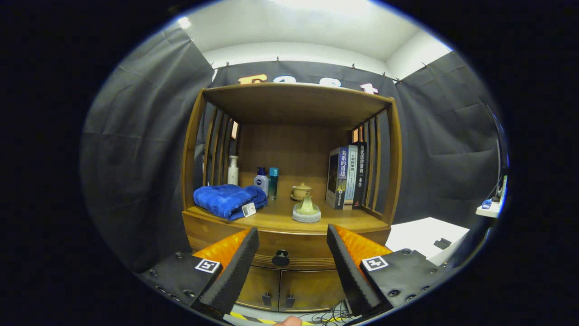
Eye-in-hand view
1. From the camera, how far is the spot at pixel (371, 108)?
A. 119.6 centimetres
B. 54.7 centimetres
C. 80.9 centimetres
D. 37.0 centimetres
D.
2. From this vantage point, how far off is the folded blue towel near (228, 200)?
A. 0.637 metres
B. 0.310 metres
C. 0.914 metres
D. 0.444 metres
B.
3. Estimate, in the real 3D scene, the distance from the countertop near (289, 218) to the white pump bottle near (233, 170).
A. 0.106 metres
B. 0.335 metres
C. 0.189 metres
B.
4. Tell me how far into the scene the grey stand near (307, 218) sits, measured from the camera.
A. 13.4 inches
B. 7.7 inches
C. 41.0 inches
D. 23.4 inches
A.
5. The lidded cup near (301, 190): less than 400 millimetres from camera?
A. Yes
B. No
B.
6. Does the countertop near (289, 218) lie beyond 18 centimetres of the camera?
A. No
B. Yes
B.
